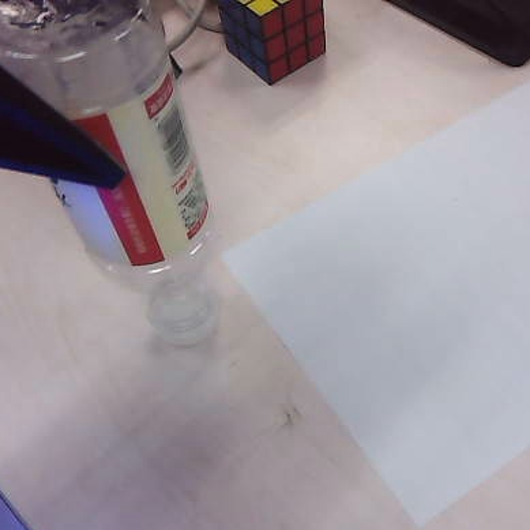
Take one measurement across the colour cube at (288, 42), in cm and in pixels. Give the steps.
Real span ≈ 7.8 cm
Opposite edges: (225, 42), (324, 42)
Apparent span = 324 − 225 = 99 px
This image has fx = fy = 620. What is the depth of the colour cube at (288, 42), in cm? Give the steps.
Depth = focal length × real span ÷ apparent span = 620 × 7.8 ÷ 99 = 48.8 cm
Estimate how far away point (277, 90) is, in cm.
47.8
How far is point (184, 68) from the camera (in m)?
0.494
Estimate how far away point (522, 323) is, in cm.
37.1
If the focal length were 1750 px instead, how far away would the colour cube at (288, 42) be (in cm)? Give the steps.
Depth = focal length × real span ÷ apparent span = 1750 × 7.8 ÷ 99 = 137.9 cm
